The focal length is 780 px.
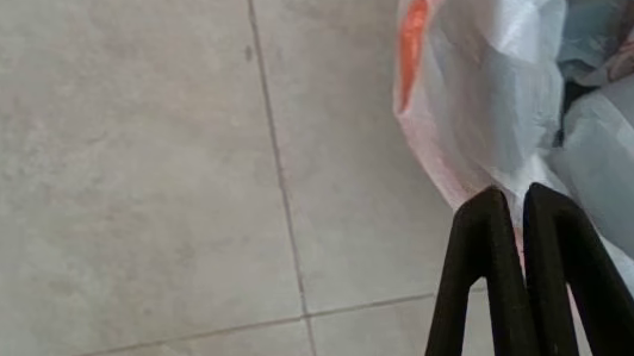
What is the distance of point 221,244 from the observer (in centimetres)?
58.4

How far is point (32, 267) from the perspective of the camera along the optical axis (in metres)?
0.587

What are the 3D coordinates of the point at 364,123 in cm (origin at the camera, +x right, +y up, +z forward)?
(3.6, 3.9, 57.4)

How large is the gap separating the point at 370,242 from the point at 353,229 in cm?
1.6

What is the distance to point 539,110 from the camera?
311mm

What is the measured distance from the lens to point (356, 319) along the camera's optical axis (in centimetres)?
58.6

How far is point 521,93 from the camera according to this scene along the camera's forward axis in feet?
0.971

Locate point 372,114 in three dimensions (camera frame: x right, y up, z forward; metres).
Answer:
(0.042, 0.046, 0.573)

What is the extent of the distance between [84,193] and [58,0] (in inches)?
5.17

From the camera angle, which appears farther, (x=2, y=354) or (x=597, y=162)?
(x=2, y=354)

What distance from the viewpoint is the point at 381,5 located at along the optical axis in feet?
1.861

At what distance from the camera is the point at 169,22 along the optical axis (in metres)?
0.572

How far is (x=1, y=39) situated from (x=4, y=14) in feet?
0.055

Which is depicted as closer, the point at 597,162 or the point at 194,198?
the point at 597,162

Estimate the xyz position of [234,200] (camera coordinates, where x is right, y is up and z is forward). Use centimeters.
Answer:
(-5.7, -1.7, 58.1)

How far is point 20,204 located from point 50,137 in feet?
0.169

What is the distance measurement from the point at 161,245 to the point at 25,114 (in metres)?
0.126

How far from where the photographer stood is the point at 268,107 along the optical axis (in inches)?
22.64

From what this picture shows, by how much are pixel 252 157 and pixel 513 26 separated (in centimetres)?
31.6

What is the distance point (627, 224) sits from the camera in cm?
32.6
